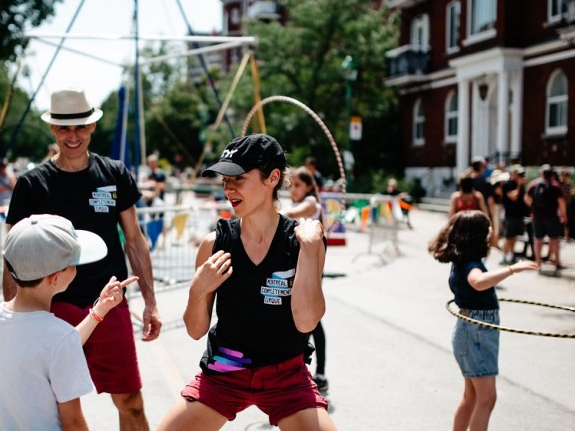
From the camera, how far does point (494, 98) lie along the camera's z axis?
33094mm

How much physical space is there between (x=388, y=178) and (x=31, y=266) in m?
33.9

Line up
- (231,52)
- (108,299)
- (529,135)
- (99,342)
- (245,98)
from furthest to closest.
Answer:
(231,52), (245,98), (529,135), (99,342), (108,299)

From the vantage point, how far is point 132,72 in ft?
65.4

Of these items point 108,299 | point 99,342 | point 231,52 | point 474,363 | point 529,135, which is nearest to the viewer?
point 108,299

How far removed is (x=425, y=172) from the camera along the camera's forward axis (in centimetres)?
3685

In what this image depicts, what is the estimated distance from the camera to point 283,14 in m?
61.6

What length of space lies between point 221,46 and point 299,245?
11.6m

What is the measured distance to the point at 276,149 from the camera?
11.7ft

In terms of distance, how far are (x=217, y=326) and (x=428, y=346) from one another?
5608 millimetres

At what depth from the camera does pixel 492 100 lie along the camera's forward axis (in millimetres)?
33086

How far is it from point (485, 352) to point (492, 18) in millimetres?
28602

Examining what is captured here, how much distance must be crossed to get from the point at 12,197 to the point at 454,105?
108 feet

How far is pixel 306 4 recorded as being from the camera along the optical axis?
39924 mm

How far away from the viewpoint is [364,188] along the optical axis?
1391 inches

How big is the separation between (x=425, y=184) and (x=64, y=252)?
3476cm

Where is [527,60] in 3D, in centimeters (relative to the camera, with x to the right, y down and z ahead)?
(890, -578, 3016)

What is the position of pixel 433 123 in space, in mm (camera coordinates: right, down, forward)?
(6609, -4193, 36472)

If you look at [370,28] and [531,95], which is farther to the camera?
[370,28]

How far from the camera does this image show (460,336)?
515 centimetres

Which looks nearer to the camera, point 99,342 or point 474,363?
point 99,342

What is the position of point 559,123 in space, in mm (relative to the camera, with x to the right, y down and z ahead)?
(9450, -3213, 28349)
